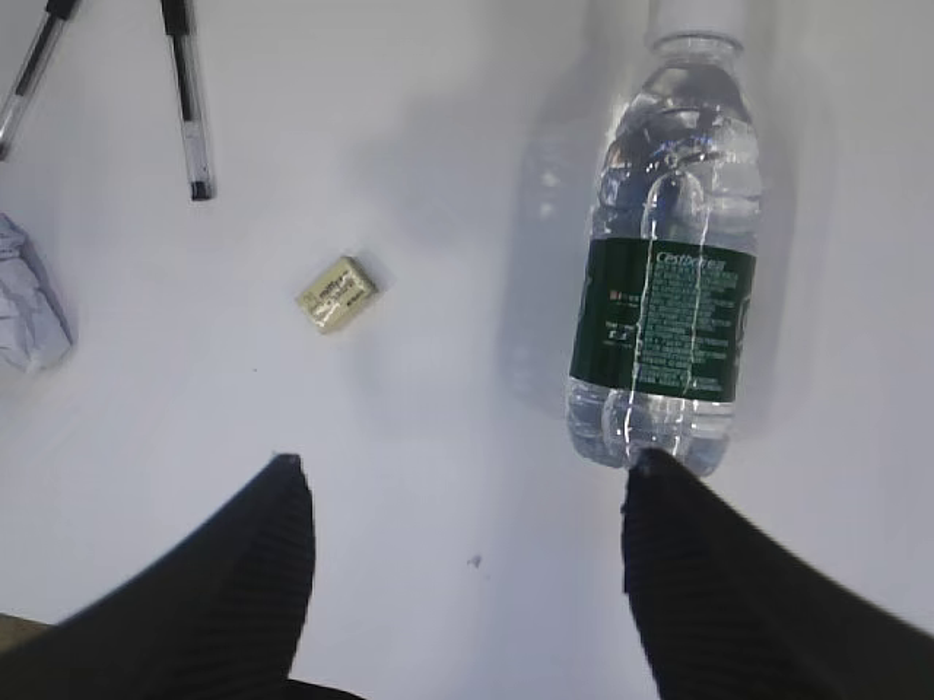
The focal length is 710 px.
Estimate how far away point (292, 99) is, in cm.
34.3
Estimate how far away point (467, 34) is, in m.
0.321
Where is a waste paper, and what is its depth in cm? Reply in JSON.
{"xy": [26, 298], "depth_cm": 36.2}
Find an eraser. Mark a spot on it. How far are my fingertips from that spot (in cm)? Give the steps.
Where the fingertips would meet: at (463, 472), depth ≈ 12.1 cm
Eraser: at (339, 295), depth ≈ 32.6 cm
Ahead = object depth - fingertip depth = 32.6 - 12.1 = 20.5 cm
Right of the fingertips ≈ -5.8 cm
Down from the fingertips ≈ -3.8 cm
Total distance = sqrt(ahead^2 + right^2 + down^2) = sqrt(20.5^2 + (-5.8)^2 + (-3.8)^2) = 21.6 cm
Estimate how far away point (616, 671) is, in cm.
31.1
